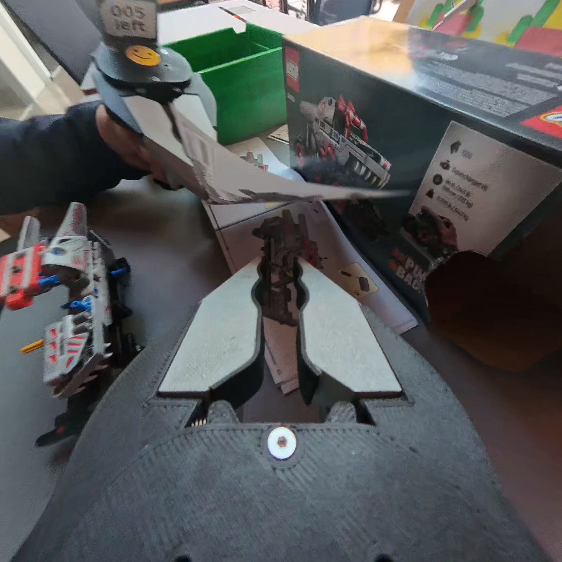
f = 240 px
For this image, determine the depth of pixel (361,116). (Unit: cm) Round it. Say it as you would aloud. seventeen centimetres
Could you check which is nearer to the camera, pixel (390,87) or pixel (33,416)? pixel (390,87)
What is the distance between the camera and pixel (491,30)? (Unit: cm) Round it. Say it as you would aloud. twenty centimetres
